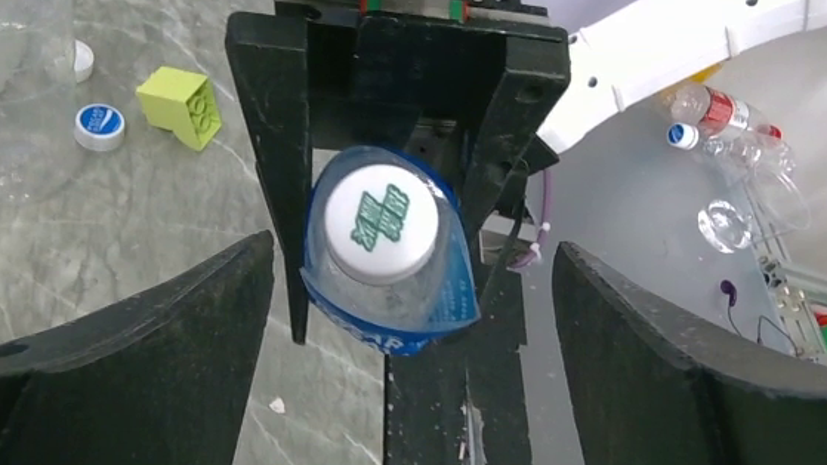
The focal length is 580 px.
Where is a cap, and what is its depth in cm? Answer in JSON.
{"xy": [380, 219], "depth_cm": 14.7}
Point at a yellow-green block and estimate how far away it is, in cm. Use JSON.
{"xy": [176, 98], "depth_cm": 39.7}
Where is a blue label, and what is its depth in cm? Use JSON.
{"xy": [101, 120], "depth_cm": 39.2}
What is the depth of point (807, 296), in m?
0.724
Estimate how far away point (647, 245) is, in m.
0.626
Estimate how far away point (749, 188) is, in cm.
75.4
